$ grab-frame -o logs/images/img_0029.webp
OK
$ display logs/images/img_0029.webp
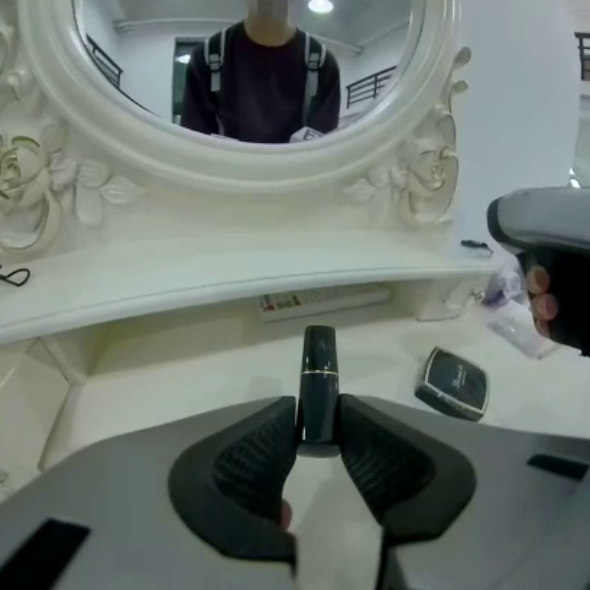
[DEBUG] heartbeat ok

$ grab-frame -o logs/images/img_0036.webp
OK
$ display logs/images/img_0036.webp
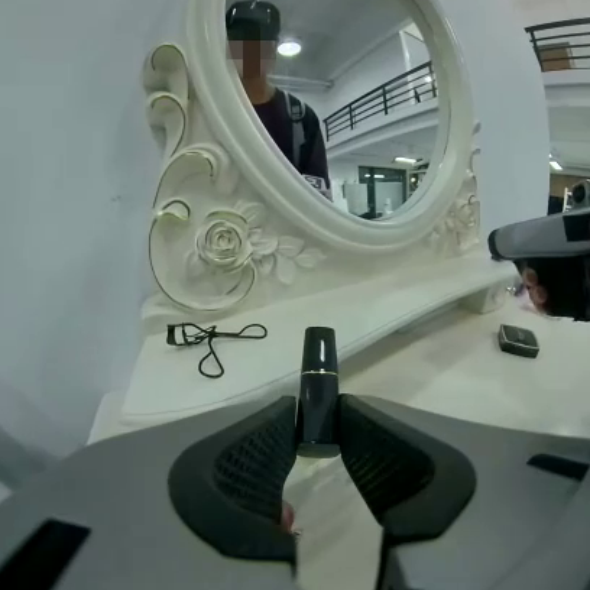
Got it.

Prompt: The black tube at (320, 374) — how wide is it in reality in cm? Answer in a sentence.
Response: The black tube at (320, 374) is approximately 1.9 centimetres in width.

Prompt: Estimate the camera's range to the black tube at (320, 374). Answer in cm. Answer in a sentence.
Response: The camera is separated from the black tube at (320, 374) by 10.8 centimetres.

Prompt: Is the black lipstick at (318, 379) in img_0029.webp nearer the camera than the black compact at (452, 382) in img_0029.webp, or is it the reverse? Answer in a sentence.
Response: Between the black compact at (452, 382) in img_0029.webp and the black lipstick at (318, 379) in img_0029.webp, the nearer to the camera turns out to be the black lipstick.

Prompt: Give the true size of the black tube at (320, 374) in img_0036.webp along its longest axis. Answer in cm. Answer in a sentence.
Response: At its longest, the black tube at (320, 374) in img_0036.webp measures roughly 6.8 centimetres.

